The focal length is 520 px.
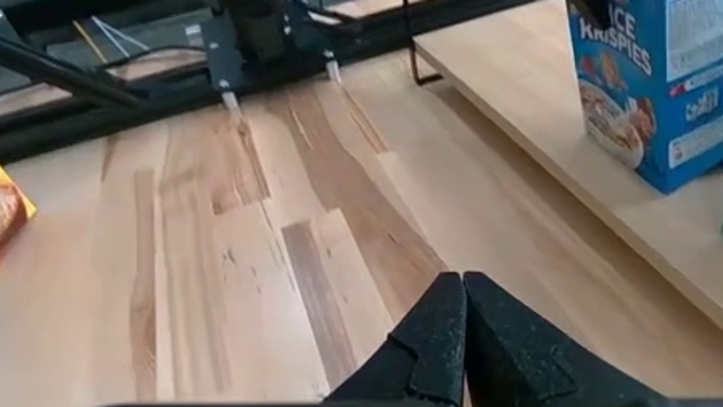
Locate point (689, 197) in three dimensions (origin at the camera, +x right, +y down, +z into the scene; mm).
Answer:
(176, -3, 260)

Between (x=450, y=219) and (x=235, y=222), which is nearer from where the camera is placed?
(x=450, y=219)

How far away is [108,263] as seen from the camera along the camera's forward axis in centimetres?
38.3

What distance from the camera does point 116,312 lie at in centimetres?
34.4

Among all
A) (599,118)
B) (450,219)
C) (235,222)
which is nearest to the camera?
(599,118)

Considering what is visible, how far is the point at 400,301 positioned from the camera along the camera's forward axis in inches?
12.01

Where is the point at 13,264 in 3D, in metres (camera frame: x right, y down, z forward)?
(-0.249, 0.044, 0.402)

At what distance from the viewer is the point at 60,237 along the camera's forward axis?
0.417 meters

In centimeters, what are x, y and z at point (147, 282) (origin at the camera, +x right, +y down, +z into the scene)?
(-14.1, 5.2, 36.1)

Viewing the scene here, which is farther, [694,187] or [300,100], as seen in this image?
[300,100]

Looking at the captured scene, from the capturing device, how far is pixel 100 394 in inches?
11.75

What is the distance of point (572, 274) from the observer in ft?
0.959

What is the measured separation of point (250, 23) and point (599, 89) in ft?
1.149

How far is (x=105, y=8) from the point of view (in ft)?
2.603

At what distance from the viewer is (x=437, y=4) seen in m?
0.600

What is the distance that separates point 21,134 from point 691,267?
0.568 m

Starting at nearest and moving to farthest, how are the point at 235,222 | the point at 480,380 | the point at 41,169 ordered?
the point at 480,380
the point at 235,222
the point at 41,169

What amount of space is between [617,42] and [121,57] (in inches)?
24.24

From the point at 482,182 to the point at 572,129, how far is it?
0.246 ft

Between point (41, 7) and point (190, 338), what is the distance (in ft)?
2.179

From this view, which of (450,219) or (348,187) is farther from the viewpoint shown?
(348,187)

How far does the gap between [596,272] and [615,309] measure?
0.027 meters

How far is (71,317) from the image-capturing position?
34.9cm
